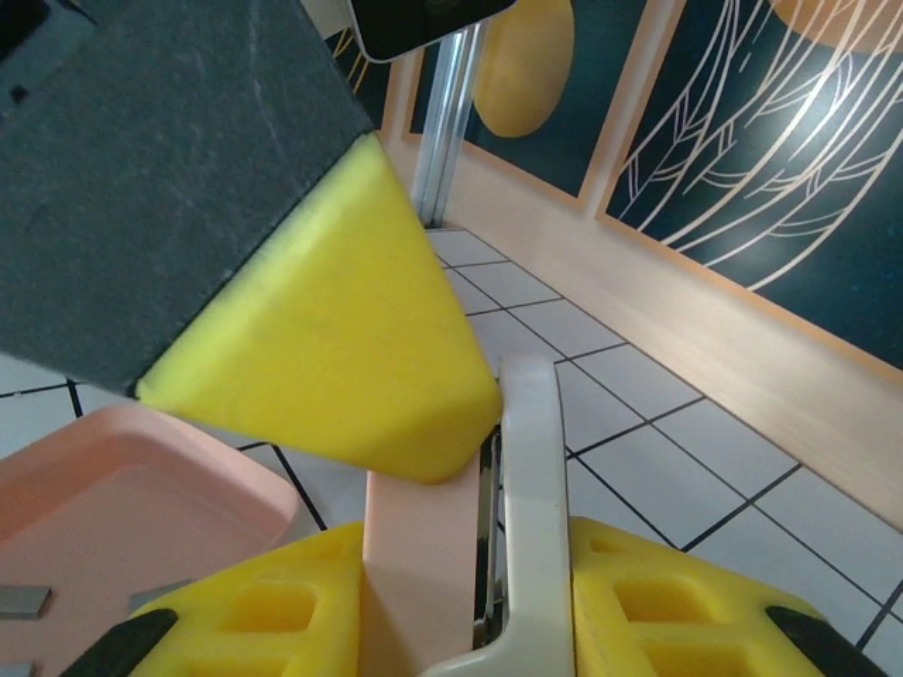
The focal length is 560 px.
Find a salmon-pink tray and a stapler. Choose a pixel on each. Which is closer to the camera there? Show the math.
Salmon-pink tray: pixel (126, 495), depth ≈ 30.9 cm
Stapler: pixel (422, 550), depth ≈ 7.3 cm
Comparison: 7.3 < 30.9
Closer: stapler
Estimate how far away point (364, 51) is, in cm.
13.4
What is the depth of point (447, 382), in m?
0.068
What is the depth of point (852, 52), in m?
0.423
